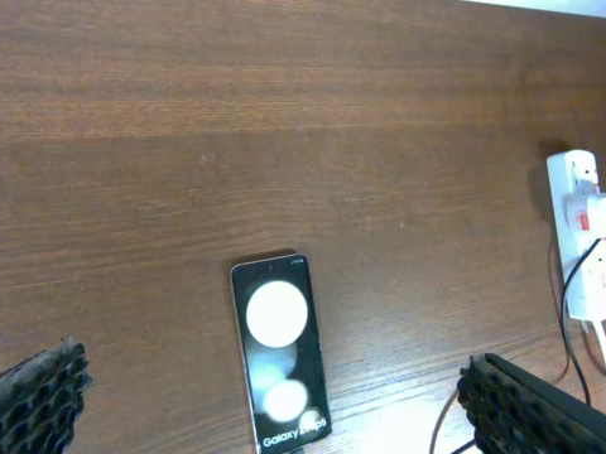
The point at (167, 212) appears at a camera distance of 12.8 inches.
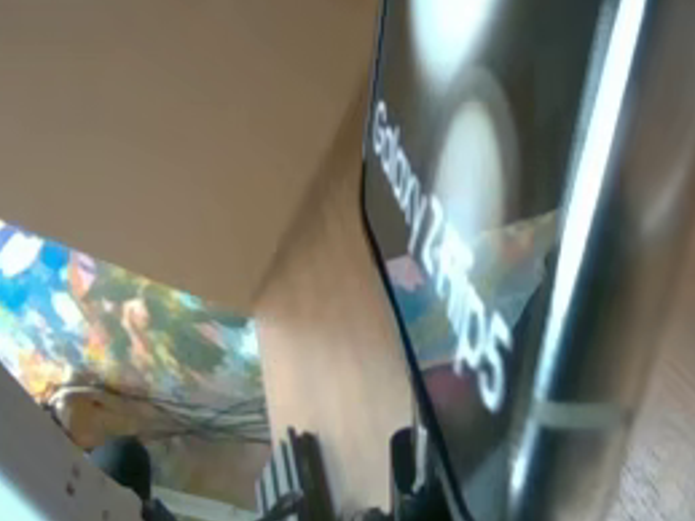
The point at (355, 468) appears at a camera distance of 24.0 inches.
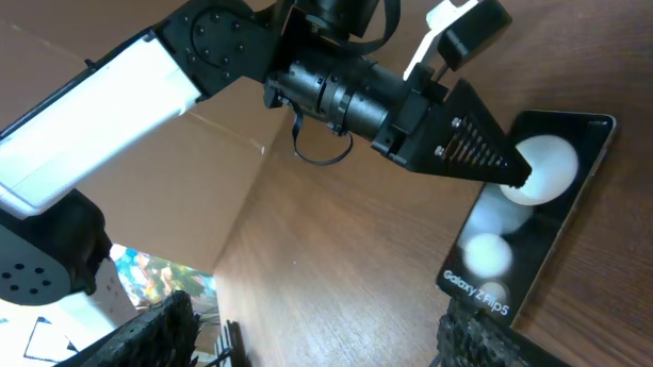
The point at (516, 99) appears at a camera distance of 12.4 inches.
